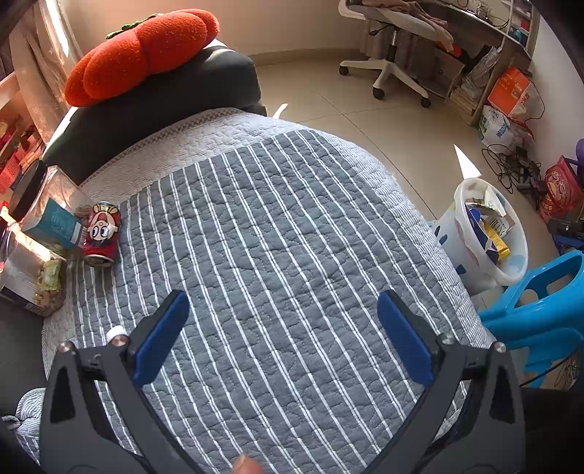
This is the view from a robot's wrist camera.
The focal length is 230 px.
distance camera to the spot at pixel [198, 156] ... 328 millimeters
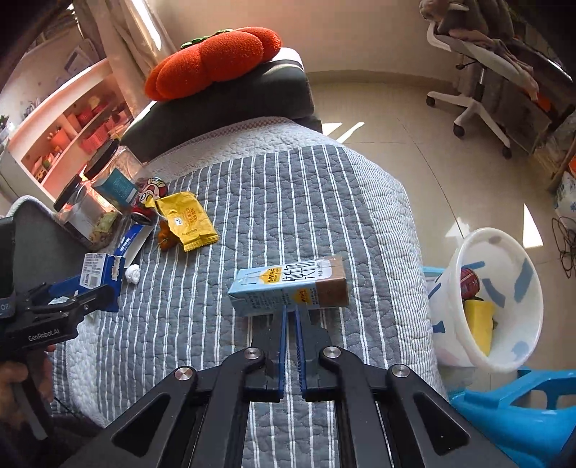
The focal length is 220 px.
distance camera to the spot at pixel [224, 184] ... 363 millimeters
